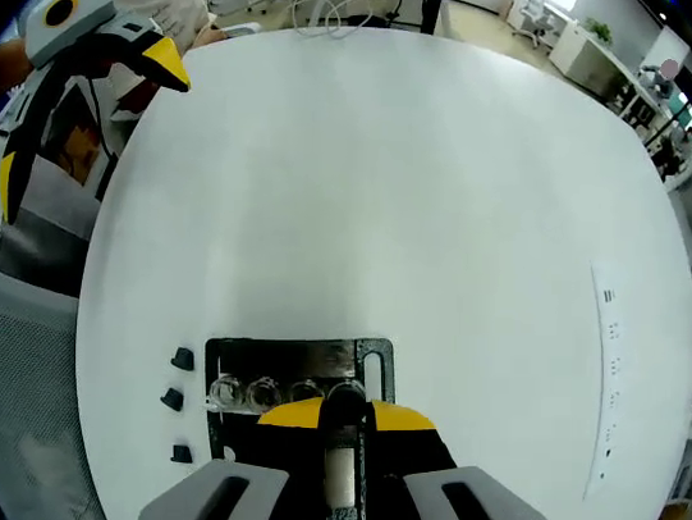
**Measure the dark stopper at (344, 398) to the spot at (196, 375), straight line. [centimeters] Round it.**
13

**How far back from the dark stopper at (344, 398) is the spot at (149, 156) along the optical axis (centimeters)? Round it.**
12

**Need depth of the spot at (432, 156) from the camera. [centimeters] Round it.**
25

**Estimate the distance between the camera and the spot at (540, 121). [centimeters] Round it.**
30

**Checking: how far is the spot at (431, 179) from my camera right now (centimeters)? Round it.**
24

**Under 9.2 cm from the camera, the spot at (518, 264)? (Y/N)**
N

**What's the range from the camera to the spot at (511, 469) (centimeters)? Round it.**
15

